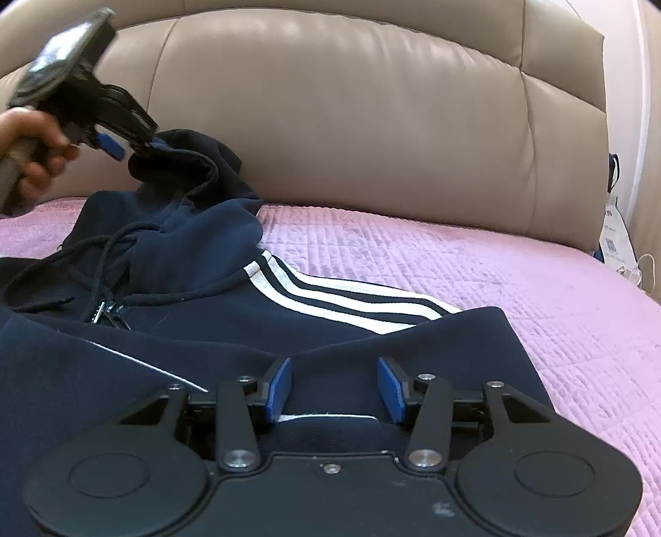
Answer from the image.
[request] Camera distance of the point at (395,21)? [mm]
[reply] 421
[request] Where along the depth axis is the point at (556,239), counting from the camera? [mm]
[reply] 526
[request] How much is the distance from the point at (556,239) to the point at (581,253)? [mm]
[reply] 68
